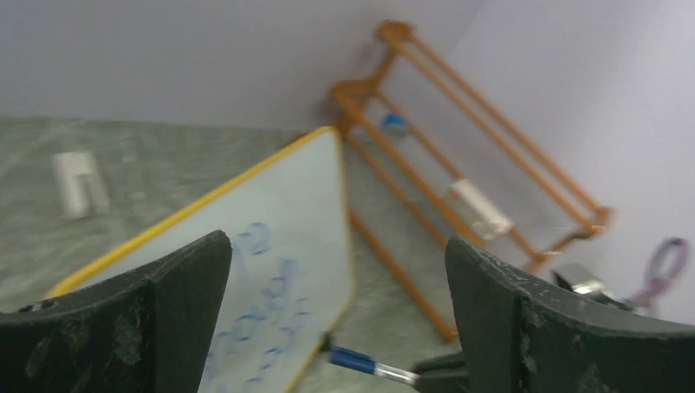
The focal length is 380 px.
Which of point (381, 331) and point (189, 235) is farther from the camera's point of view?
point (381, 331)

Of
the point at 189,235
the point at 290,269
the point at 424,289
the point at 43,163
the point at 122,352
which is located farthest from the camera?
the point at 424,289

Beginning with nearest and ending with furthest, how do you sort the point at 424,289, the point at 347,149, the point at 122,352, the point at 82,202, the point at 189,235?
the point at 122,352 < the point at 189,235 < the point at 82,202 < the point at 424,289 < the point at 347,149

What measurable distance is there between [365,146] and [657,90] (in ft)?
1.850

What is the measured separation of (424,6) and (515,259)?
1.698 feet

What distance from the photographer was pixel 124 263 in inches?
9.87

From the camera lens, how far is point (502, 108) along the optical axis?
0.795 m

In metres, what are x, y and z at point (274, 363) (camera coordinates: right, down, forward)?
(-0.082, 0.189, 0.424)

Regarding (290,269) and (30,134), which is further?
(30,134)

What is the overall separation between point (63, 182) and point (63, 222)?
0.192 feet

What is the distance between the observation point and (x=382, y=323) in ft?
2.025

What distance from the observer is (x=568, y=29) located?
68.9cm

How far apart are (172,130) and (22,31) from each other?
240mm

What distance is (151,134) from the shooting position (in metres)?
0.652

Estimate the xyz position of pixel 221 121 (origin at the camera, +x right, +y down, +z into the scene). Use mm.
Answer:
(-248, -148, 740)

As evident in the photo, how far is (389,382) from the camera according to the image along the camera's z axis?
1.815ft

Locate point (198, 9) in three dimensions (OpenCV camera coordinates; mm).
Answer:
(-221, -277, 555)

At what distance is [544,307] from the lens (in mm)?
76

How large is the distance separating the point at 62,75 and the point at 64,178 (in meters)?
0.162

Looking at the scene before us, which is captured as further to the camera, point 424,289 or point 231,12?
point 424,289

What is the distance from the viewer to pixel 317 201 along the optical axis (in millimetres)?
462

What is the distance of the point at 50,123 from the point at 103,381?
0.659 metres

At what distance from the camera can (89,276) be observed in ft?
0.756
